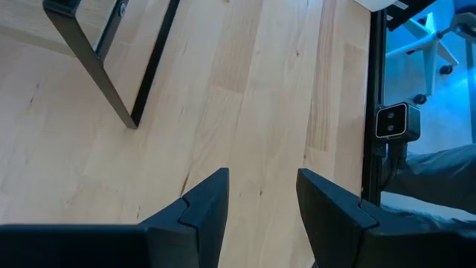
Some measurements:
Input: how far ahead along the gripper direction is the thin black bar at (374, 147)
Output: 21.6cm
Input: what sideways move puts the gripper in line with the thin black bar at (374, 147)?
Output: 17.9cm right
